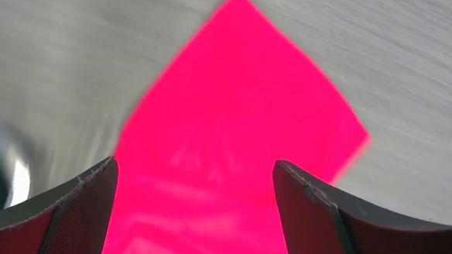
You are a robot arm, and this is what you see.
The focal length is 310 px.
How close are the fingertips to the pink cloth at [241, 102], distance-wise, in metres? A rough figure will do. Approx. 0.15 metres
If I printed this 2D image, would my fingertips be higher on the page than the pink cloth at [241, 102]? No
